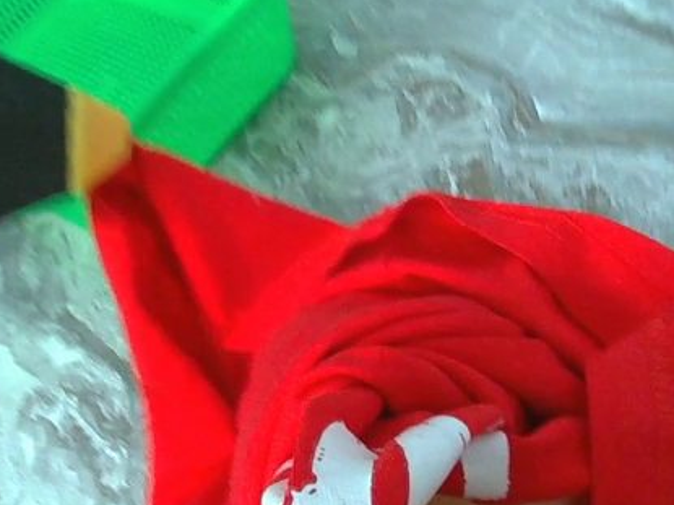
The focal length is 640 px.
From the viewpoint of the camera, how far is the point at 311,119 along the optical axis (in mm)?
440

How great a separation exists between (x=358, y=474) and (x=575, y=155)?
0.321 m

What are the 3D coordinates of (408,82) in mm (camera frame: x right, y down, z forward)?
(46, -111, 431)

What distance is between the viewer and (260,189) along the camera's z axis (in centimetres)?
42.0

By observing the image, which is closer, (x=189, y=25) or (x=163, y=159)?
(x=163, y=159)

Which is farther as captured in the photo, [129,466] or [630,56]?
[630,56]

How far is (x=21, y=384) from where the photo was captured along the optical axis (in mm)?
392

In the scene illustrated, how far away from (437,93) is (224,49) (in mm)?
137

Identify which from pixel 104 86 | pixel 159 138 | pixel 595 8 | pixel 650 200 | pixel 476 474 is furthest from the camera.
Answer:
pixel 104 86

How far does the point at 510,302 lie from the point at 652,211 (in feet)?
0.737

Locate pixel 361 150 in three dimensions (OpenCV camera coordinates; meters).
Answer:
(0.015, -0.064, 0.412)

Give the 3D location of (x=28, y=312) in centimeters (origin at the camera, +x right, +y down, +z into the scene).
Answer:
(-21.5, 4.1, 42.4)

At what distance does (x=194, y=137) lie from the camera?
40.4cm

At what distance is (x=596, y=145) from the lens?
1.194 feet

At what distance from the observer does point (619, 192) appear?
0.344 m

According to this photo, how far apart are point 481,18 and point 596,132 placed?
0.411 ft

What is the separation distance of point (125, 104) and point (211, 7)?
0.342ft

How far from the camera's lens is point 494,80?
41.0 cm

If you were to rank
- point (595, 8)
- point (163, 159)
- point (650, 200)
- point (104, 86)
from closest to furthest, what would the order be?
point (163, 159) → point (650, 200) → point (595, 8) → point (104, 86)

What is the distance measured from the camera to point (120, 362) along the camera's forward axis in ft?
1.239

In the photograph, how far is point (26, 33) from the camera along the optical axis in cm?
60.1

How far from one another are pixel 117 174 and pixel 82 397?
0.200 metres

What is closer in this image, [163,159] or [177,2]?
[163,159]
